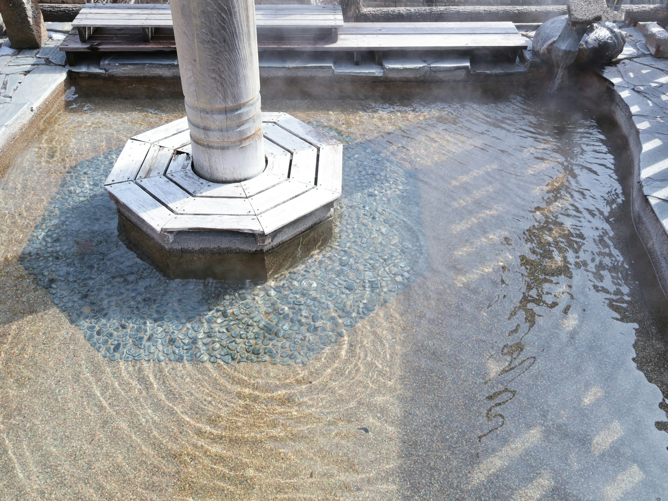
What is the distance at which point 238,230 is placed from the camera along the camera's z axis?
10.5ft

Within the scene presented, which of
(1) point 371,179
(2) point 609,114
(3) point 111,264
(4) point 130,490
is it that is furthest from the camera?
(2) point 609,114

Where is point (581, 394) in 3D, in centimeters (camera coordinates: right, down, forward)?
(145, 84, 284)

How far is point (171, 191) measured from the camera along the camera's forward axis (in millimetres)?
3473

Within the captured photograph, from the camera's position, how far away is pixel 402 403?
2803 mm

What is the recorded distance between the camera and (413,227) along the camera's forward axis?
3.99 meters

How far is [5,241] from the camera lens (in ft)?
12.5

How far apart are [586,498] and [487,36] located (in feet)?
17.8

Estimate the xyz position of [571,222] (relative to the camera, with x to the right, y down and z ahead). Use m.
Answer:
(1.99, -0.24, 4.06)

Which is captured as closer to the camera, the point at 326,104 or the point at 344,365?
the point at 344,365

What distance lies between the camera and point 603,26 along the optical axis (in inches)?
221

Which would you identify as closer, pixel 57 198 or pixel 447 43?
pixel 57 198

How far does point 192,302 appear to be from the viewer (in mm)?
3391

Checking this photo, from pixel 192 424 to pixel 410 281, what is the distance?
172 cm

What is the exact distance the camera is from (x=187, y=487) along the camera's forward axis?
244 cm

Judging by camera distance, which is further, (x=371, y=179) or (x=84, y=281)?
(x=371, y=179)

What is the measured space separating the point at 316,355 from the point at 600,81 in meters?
4.90

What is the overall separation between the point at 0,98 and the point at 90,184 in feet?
5.52

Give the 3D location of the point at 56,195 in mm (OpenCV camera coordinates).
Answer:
(-2342, -463, 4255)

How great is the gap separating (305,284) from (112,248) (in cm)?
153

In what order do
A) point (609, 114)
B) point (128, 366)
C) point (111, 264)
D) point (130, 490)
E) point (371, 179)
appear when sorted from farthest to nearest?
point (609, 114) → point (371, 179) → point (111, 264) → point (128, 366) → point (130, 490)

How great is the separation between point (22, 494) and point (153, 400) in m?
0.70

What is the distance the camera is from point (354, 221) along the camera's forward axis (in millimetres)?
4030
